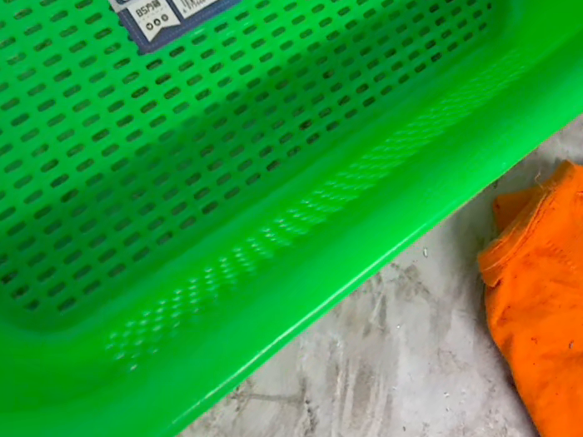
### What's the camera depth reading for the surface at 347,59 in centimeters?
27.8

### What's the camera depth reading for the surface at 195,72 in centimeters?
25.1

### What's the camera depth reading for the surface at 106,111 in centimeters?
23.6

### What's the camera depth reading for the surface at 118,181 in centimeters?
23.0

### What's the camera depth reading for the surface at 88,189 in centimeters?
22.5

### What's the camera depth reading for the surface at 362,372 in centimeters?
25.4

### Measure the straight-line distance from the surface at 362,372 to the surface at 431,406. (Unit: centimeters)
3.9

